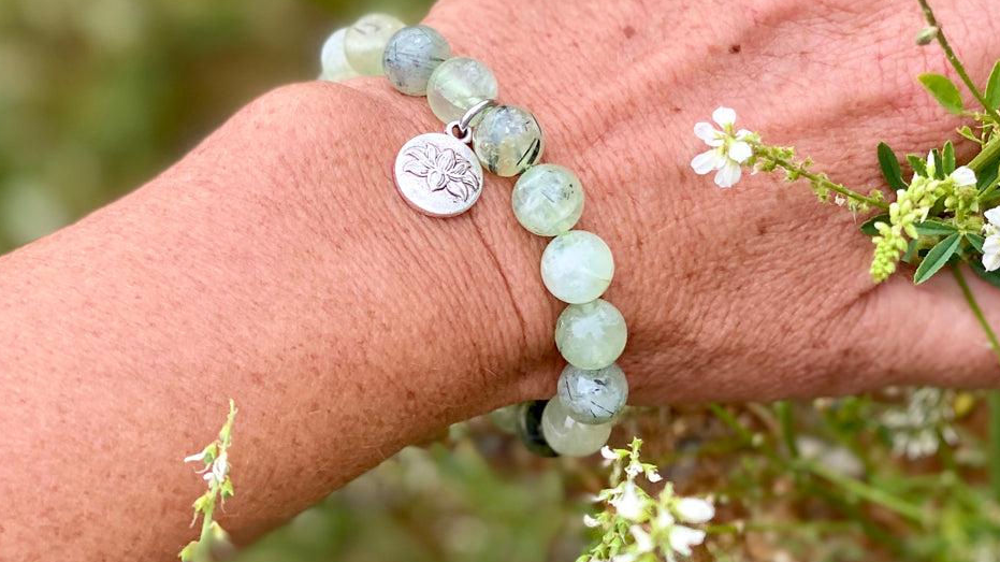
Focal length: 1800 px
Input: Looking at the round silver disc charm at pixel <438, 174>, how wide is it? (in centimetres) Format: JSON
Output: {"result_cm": 1.4}
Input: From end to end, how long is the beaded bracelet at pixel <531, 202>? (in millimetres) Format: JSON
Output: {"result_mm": 70}
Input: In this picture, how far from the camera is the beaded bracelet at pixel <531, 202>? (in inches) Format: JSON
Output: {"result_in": 10.5}
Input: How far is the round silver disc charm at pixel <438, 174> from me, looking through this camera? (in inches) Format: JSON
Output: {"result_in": 10.6}
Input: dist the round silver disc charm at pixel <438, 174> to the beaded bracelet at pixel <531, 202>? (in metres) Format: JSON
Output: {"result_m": 0.015}
